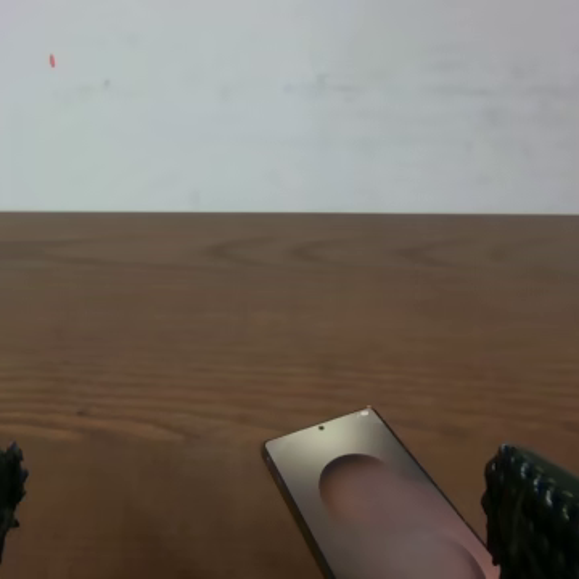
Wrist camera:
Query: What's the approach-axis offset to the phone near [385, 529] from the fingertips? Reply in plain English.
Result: The phone near [385, 529]: 10.9 centimetres.
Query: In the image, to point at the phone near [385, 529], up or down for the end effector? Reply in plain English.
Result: It has to go down to point at the phone near [385, 529].
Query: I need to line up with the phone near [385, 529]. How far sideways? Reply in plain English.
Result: Around 6.5 centimetres right.
